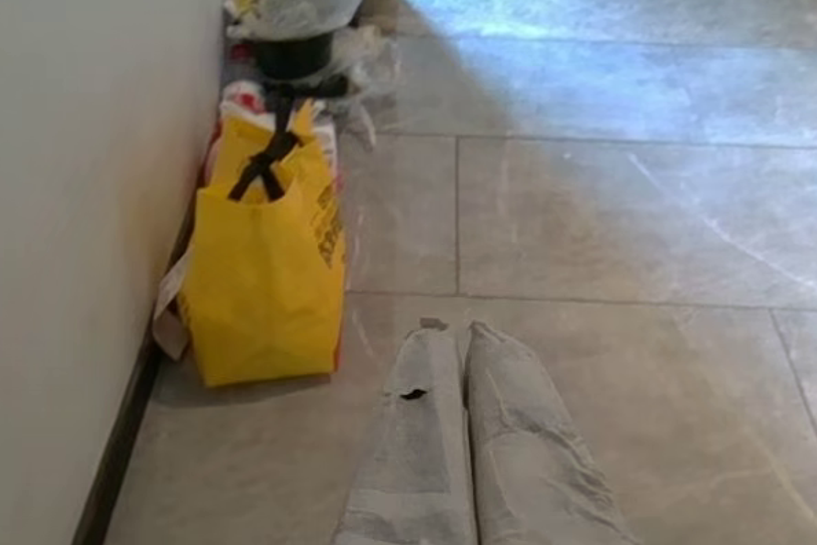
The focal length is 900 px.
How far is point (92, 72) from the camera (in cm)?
88.6
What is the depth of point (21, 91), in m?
0.731
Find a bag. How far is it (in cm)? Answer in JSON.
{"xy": [260, 297], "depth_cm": 96.1}
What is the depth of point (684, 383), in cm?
108.9
